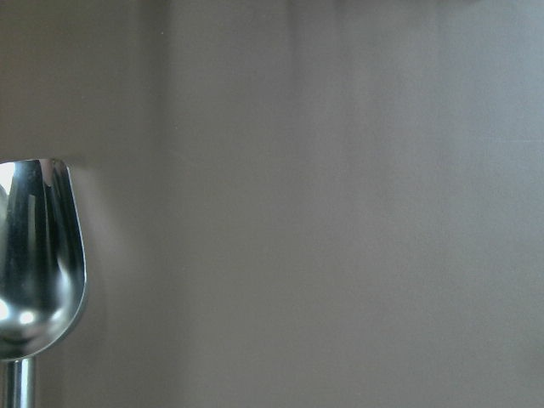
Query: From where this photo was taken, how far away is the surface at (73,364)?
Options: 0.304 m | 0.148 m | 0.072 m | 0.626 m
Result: 0.304 m
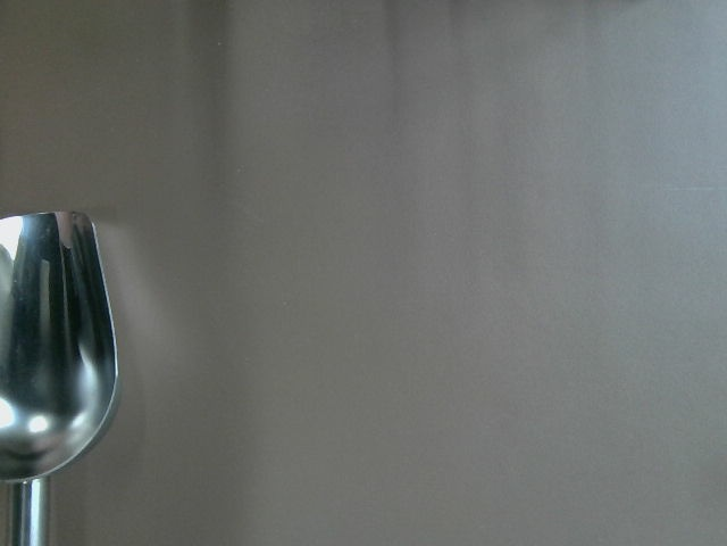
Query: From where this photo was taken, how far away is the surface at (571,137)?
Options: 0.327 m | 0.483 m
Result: 0.327 m
